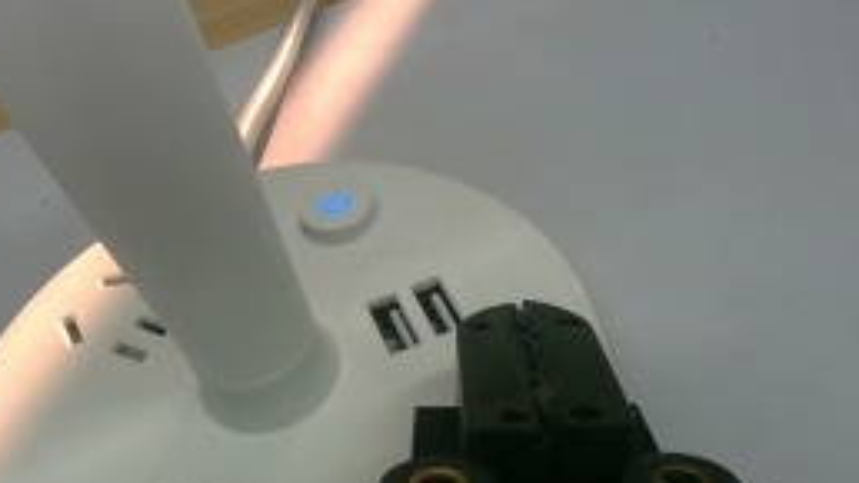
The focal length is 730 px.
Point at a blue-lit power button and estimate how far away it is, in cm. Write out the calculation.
Position in the image: (337, 214)
Opposite edges: (301, 216), (374, 216)
Apparent size = 374 − 301 = 73 px
Actual size ≈ 1.5 cm
Depth = focal length × actual size ÷ apparent size = 730 × 1.5 ÷ 73 = 15.0 cm
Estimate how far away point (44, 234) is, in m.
0.201
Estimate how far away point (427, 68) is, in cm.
22.9
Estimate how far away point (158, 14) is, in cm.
7.1
